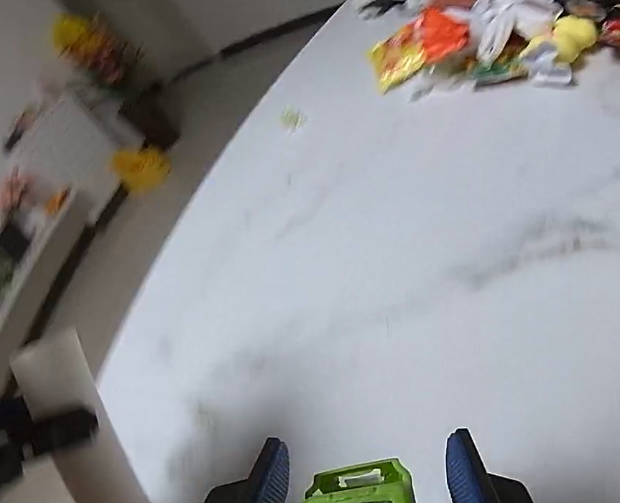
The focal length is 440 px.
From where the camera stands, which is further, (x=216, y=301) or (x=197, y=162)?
(x=197, y=162)

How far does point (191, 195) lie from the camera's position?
2282 mm

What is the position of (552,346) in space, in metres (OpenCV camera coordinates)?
(0.143, 0.052, 0.229)

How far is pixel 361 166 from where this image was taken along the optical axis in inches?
16.90

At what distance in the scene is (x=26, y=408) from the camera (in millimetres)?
172

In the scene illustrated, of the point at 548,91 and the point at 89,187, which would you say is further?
the point at 89,187

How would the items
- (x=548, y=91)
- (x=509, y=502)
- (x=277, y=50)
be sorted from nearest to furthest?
(x=509, y=502) < (x=548, y=91) < (x=277, y=50)

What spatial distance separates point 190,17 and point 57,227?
93.93 inches

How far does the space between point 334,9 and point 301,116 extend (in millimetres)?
3239

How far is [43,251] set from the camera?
231.5 cm

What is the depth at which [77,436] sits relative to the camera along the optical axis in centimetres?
15.8

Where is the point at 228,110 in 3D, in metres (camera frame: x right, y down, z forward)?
(-0.559, -0.955, 2.841)

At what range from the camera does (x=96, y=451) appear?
16.8 cm

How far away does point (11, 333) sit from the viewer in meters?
2.094

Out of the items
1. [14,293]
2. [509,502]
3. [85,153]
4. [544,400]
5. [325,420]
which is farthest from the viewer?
[85,153]

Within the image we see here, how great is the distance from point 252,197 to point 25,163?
2427 millimetres

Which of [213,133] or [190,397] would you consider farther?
[213,133]

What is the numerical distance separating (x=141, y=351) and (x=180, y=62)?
437.2 cm

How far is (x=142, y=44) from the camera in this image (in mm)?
3981

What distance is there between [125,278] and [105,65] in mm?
1419

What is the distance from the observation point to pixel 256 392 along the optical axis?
0.313 metres

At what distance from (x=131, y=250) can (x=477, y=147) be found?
2196 mm

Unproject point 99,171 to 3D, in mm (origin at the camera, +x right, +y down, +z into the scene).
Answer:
(-1371, -569, 2636)
